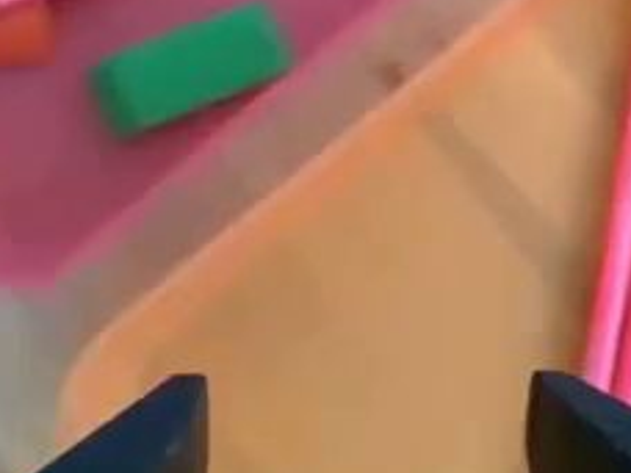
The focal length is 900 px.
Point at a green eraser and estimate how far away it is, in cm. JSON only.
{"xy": [186, 70], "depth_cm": 22.4}
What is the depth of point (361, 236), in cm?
23.4
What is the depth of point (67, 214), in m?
0.222
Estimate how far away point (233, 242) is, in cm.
22.8
